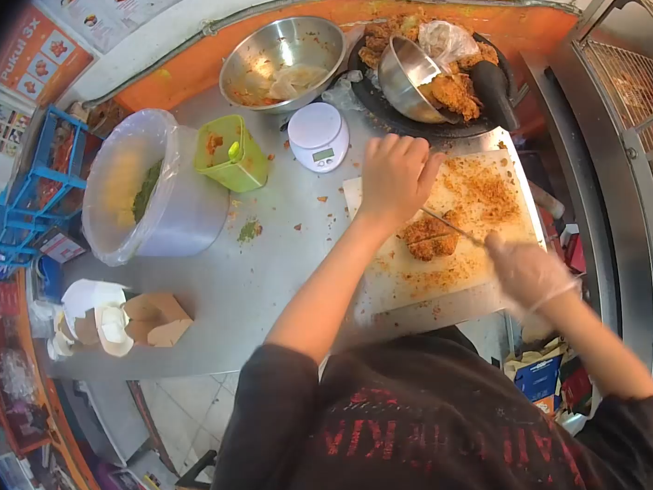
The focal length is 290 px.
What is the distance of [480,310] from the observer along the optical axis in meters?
0.482

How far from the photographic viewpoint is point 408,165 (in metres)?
0.314

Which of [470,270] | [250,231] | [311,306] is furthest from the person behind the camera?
[250,231]

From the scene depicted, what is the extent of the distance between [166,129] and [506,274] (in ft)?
1.665

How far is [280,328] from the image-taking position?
1.097 ft

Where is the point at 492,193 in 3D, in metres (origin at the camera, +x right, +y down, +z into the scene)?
(0.308, -0.103, 0.467)

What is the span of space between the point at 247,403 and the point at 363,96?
0.528 metres

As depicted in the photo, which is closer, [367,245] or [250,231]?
[367,245]

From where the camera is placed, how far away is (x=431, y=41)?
16.43 inches

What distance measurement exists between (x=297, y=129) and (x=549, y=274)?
1.620ft

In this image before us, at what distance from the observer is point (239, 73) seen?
1.722 feet

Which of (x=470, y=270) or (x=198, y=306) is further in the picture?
(x=198, y=306)

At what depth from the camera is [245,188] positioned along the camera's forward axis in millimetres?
568

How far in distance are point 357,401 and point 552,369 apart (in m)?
1.196

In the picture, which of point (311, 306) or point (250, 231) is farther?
point (250, 231)

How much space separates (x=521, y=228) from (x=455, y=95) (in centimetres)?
27.9

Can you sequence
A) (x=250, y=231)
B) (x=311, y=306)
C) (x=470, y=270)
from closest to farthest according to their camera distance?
(x=311, y=306), (x=470, y=270), (x=250, y=231)

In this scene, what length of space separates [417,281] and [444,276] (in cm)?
5.0

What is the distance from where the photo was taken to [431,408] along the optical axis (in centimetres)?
21.0

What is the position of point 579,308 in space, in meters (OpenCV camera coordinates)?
(0.286, 0.070, 0.226)

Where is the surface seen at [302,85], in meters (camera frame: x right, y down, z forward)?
(-0.067, -0.352, 0.562)

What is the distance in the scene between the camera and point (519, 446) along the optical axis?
14.4 centimetres

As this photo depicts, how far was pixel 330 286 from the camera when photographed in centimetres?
34.6
